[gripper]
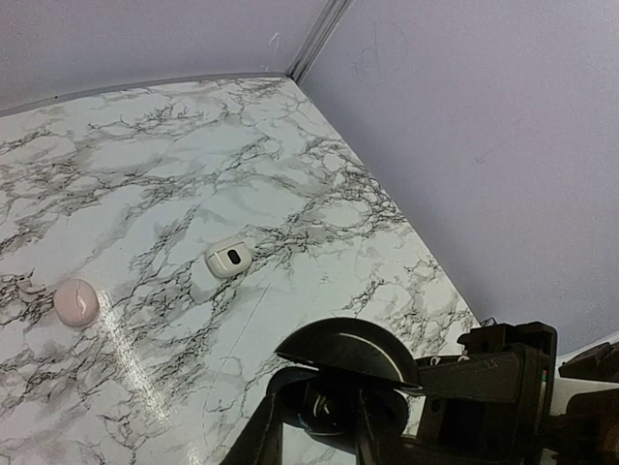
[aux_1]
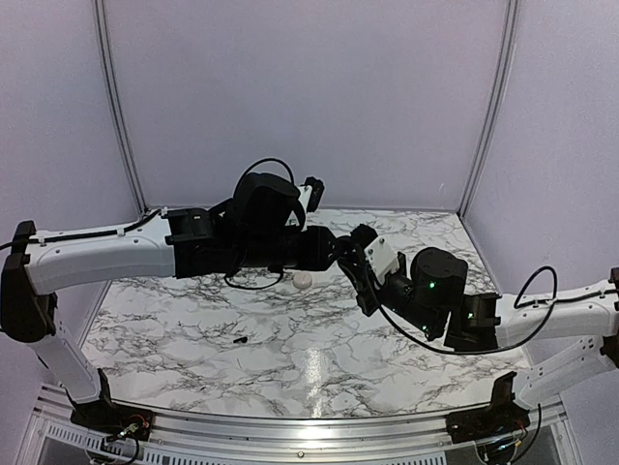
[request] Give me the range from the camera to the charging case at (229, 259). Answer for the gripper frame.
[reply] Maybe 37.6cm.
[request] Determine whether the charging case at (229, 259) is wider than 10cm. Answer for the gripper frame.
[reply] Nope
